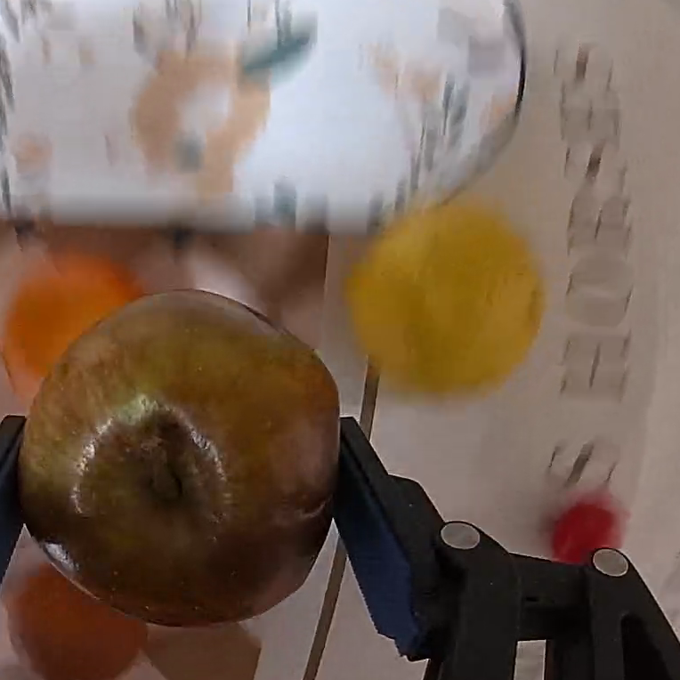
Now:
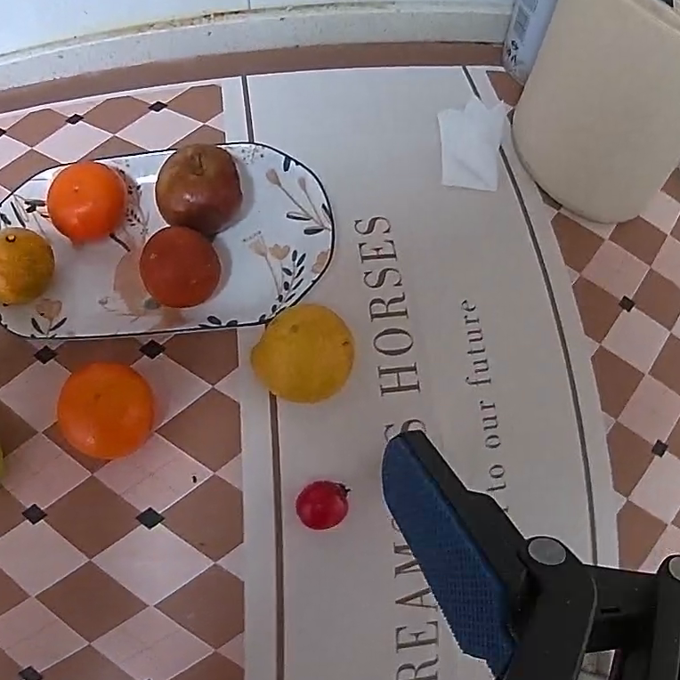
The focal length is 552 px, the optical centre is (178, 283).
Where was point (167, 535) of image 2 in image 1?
hidden
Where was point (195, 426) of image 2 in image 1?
hidden
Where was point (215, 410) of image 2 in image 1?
hidden
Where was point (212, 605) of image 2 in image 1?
[209, 662]
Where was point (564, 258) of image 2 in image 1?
out of view
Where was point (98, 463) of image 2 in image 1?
hidden
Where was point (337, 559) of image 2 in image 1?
hidden
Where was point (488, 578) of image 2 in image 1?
on the gripper
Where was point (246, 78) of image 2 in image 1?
out of view
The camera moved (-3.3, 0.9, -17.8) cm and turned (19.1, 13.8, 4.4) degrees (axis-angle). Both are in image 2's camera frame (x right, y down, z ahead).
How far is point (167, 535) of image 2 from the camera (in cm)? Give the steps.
In image 1: hidden, so can't triangulate
Depth by eye ≈ 33.2 cm
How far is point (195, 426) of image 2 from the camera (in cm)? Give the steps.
In image 1: hidden, so can't triangulate
Depth by eye ≈ 36.3 cm
